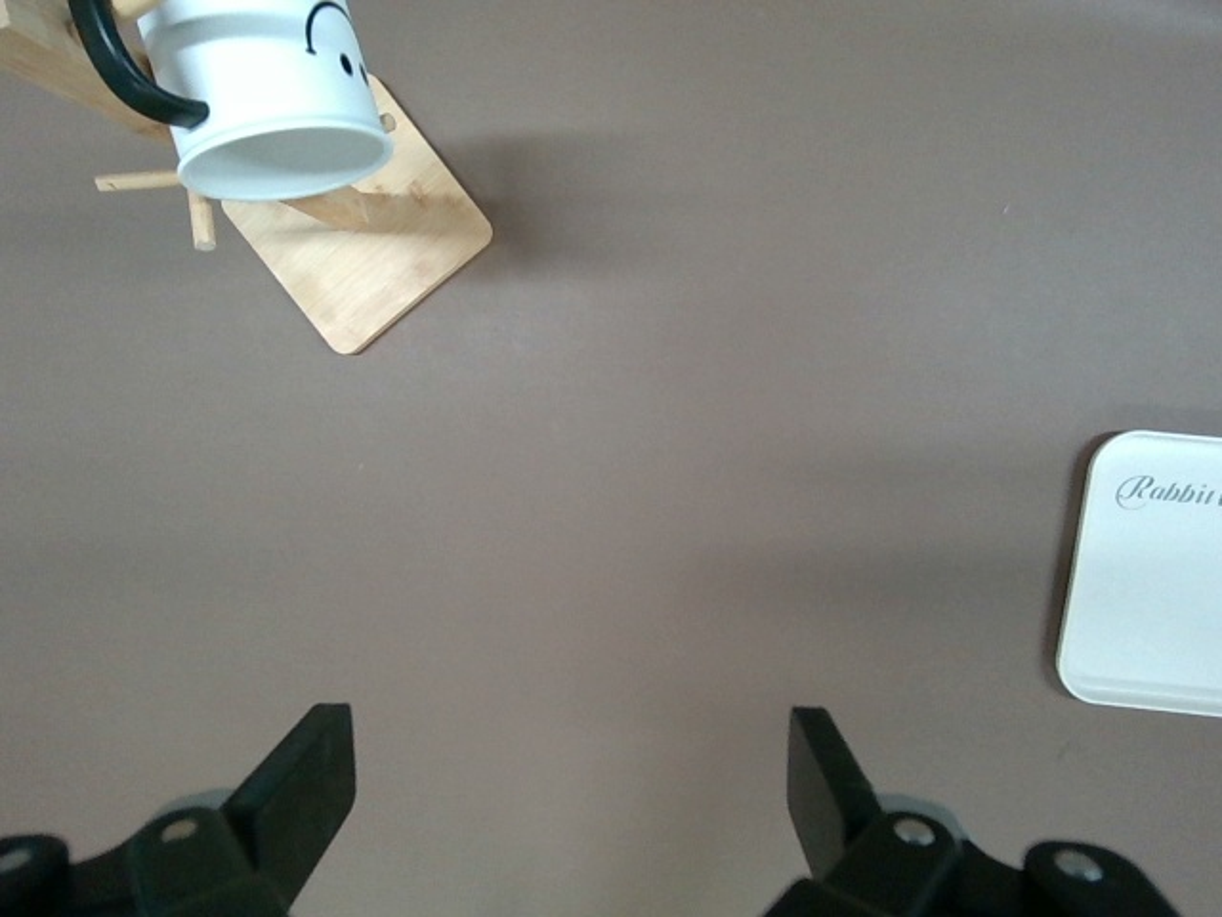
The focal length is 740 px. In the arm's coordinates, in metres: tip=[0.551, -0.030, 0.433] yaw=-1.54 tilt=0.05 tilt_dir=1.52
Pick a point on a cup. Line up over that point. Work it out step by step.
Cup: pixel (260, 94)
Spot straight below the gripper: (634, 497)
Offset right in the image ≈ -0.134 m
Offset up in the image ≈ 0.201 m
Image right, in the arm's axes = (cos(yaw), sin(yaw)) = (cos(-1.54), sin(-1.54)) = (0.031, -1.000)
Image up, in the arm's axes = (-sin(yaw), cos(yaw)) = (1.000, 0.031)
Move = offset right × image right + offset up × image up = -0.134 × (0.031, -1.000) + 0.201 × (1.000, 0.031) = (0.197, 0.140) m
Target = tip + move = (0.551, -0.030) + (0.197, 0.140) = (0.748, 0.110) m
Distance to move = √(0.197² + 0.140²) = 0.242 m
Lined up before moving (within 0.02 m)? 0.242 ≥ 0.02, so no
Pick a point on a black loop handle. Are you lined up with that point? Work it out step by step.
Black loop handle: pixel (117, 67)
Spot straight below the gripper: (634, 497)
Offset right in the image ≈ -0.175 m
Offset up in the image ≈ 0.203 m
Image right, in the arm's axes = (cos(yaw), sin(yaw)) = (cos(-1.54), sin(-1.54)) = (0.031, -1.000)
Image up, in the arm's axes = (-sin(yaw), cos(yaw)) = (1.000, 0.031)
Move = offset right × image right + offset up × image up = -0.175 × (0.031, -1.000) + 0.203 × (1.000, 0.031) = (0.198, 0.181) m
Target = tip + move = (0.551, -0.030) + (0.198, 0.181) = (0.749, 0.151) m
Distance to move = √(0.198² + 0.181²) = 0.268 m
Lined up (within 0.02 m)? 0.268 ≥ 0.02, so no
